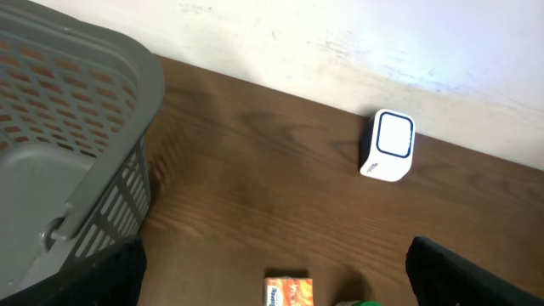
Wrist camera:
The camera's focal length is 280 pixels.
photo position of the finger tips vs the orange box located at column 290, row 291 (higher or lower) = higher
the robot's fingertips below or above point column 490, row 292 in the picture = above
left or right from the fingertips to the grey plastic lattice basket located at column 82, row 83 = left
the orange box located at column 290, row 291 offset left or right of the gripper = right 2.4 cm
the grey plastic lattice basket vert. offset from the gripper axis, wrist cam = up 0.6 cm
